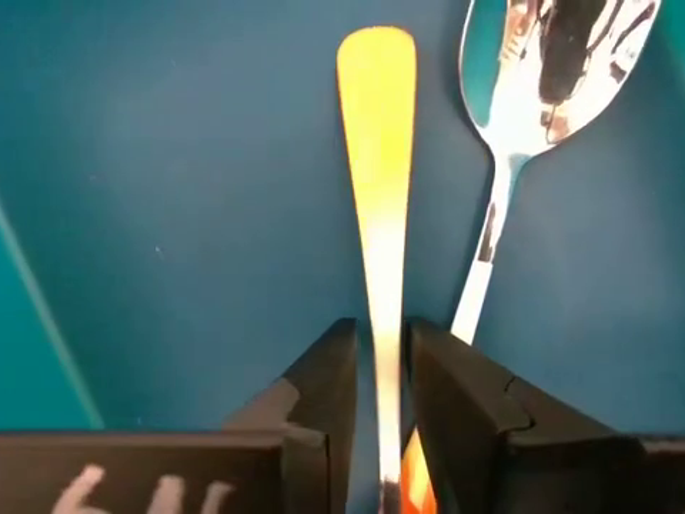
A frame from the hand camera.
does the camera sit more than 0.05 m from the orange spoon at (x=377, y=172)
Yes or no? Yes
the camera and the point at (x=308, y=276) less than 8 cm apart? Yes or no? No
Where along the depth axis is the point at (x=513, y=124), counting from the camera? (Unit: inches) 4.0 in, roughly.
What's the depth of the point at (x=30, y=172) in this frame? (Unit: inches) Close to 4.9 in.
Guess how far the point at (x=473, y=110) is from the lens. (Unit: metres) Approximately 0.101 m.
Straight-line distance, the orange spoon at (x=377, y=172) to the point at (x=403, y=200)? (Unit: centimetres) It's about 0.9 cm.
